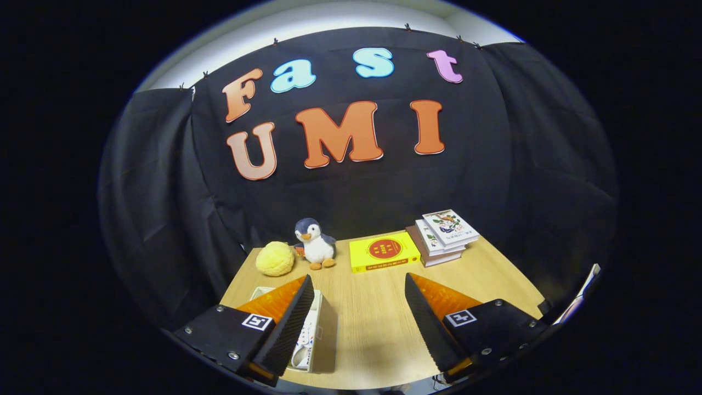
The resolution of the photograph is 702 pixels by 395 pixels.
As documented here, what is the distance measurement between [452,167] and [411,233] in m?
0.425

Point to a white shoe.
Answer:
(301,350)

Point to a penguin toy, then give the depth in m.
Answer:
(314,242), 0.649 m

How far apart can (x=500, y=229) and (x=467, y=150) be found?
0.656 m

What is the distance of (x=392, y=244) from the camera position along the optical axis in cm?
68.6

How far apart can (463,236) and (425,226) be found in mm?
187

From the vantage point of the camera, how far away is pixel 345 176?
2.670 feet

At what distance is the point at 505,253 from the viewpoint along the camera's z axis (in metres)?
0.945

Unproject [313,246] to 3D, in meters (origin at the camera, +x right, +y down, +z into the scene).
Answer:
(-0.159, 0.177, 0.646)

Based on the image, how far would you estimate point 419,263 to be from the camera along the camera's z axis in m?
0.605

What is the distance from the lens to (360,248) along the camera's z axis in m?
0.692

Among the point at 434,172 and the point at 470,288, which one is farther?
the point at 434,172

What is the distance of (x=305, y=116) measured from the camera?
0.695 metres

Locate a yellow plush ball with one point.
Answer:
(276, 258)

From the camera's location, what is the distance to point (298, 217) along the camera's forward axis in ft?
2.966

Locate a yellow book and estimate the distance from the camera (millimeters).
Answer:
[384,251], 656 millimeters

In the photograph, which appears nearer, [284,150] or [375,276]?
[375,276]

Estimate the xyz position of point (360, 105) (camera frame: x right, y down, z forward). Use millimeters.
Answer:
(18, -498, 673)

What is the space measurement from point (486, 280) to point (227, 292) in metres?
0.959

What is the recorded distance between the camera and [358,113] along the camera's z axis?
0.691 metres

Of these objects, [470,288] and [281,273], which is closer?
[470,288]

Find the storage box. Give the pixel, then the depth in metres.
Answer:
(323, 334), 0.289 metres
